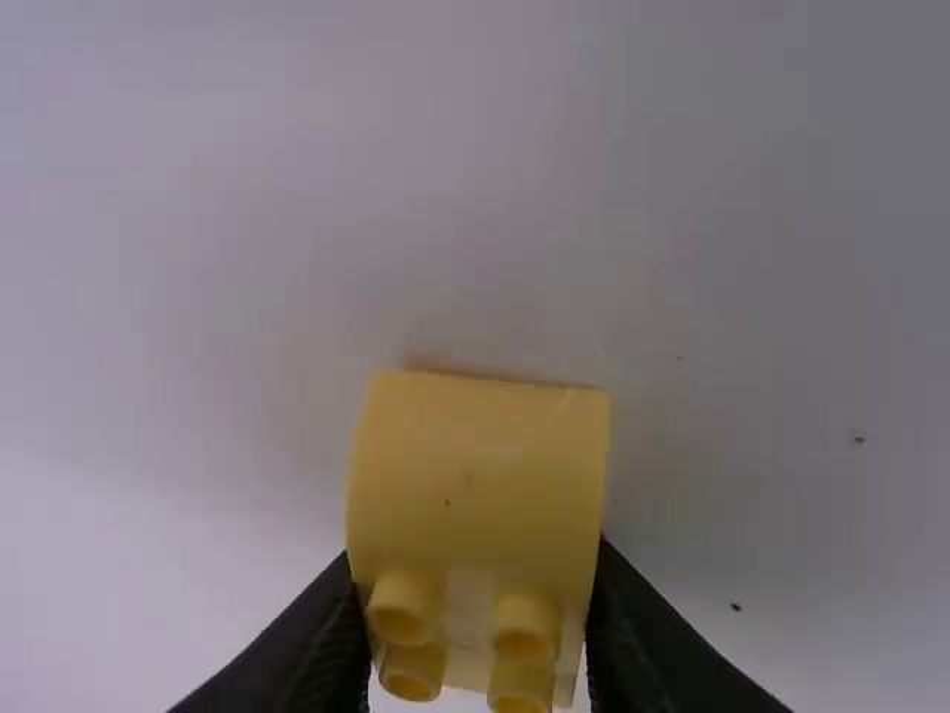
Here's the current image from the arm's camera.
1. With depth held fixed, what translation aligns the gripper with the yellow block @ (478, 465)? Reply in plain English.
Before approaching the yellow block @ (478, 465), the arm must first move 0 mm left and 29 mm up.
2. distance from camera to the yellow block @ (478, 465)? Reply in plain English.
From where the picture was taken, the yellow block @ (478, 465) is about 74 mm away.
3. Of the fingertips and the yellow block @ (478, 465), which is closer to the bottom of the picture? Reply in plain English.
The fingertips are nearer the bottom of the picture than the yellow block @ (478, 465).
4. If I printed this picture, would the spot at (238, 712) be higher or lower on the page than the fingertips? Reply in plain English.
The spot at (238, 712) is lower in the picture.
